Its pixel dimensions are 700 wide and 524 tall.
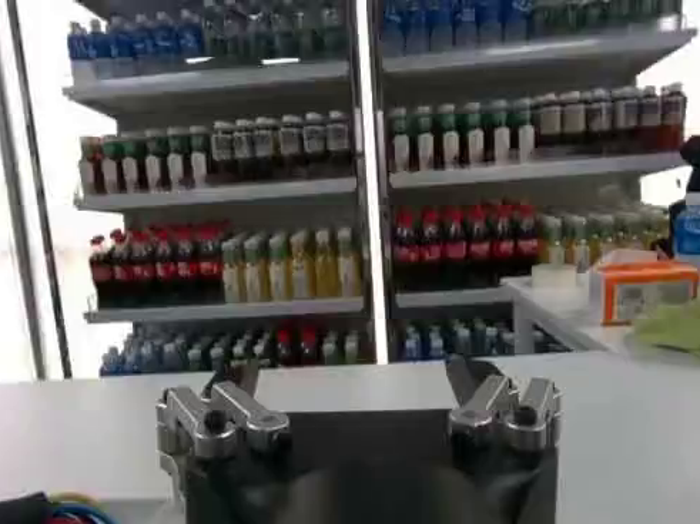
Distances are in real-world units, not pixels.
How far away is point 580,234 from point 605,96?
40.8cm

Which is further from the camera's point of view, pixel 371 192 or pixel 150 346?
pixel 150 346

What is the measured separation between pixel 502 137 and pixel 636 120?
387 millimetres

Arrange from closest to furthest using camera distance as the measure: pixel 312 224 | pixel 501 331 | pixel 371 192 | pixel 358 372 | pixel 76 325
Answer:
pixel 358 372
pixel 371 192
pixel 501 331
pixel 312 224
pixel 76 325

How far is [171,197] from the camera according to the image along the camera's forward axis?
4.756 ft

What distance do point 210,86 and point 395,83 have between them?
1.887 feet

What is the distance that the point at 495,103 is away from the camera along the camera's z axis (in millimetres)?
1411

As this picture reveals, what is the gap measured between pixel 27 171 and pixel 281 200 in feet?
4.133

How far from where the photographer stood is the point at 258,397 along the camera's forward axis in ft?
1.945

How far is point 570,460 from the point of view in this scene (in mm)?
422

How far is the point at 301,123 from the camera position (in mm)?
1456

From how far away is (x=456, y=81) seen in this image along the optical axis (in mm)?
1517

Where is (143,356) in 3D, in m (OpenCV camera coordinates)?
(-0.660, 0.302, 1.485)

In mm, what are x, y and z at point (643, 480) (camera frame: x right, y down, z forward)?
(242, 180, 386)

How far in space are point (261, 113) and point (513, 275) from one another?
3.350ft

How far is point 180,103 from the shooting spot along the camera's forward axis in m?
1.596

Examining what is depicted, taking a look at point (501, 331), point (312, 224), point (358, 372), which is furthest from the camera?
point (312, 224)

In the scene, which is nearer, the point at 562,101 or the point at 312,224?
the point at 562,101

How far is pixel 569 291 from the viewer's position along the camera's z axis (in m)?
1.057

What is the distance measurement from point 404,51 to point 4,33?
177.5 cm

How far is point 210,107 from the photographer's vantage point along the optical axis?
167.3cm

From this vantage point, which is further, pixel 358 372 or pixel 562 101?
pixel 562 101

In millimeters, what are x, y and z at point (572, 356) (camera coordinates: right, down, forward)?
(316, 135, 671)
